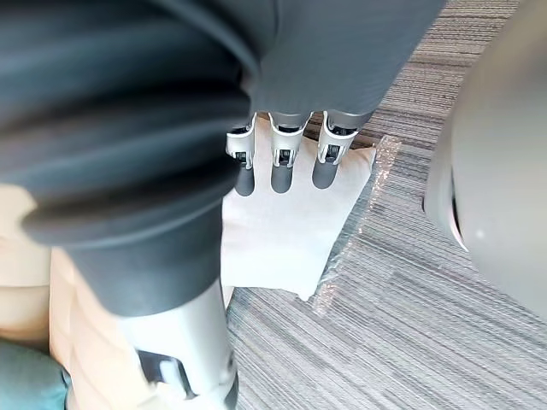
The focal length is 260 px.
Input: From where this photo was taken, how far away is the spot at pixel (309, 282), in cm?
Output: The camera is 61.8 cm from the spot at pixel (309, 282).
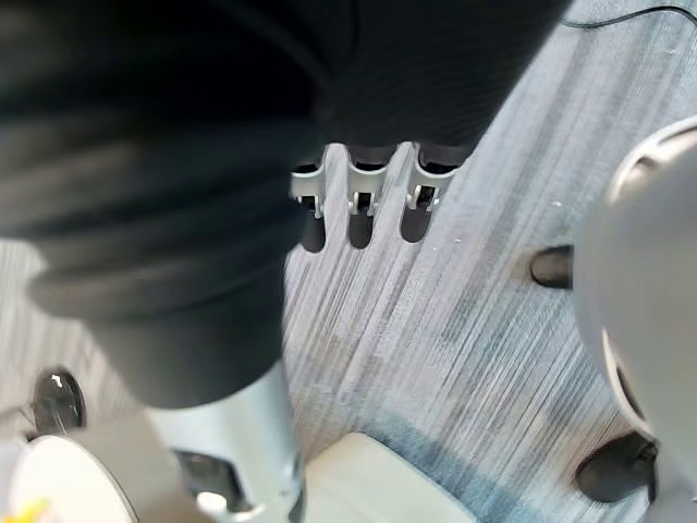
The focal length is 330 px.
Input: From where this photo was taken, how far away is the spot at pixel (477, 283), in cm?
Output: The camera is 54.0 cm from the spot at pixel (477, 283).
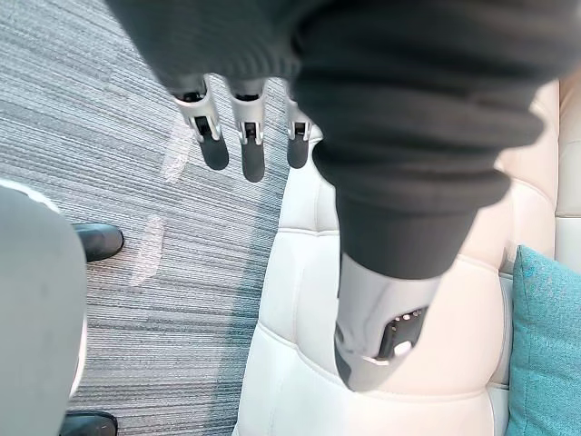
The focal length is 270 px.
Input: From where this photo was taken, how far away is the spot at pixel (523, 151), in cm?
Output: The camera is 51.5 cm from the spot at pixel (523, 151).
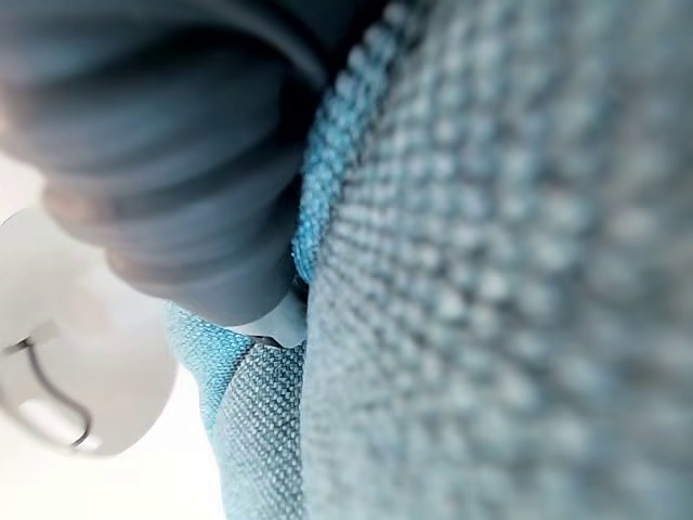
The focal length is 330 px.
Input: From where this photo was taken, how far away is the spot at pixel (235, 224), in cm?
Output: The camera is 6.3 cm from the spot at pixel (235, 224).
